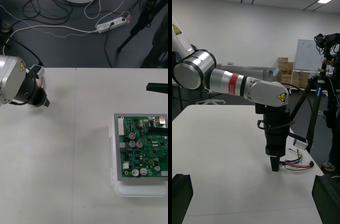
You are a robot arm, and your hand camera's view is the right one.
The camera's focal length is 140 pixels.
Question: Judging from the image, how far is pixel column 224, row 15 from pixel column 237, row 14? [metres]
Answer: 0.43 m

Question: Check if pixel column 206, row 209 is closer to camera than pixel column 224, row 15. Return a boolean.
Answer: True

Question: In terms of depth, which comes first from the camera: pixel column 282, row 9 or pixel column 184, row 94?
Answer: Pixel column 184, row 94

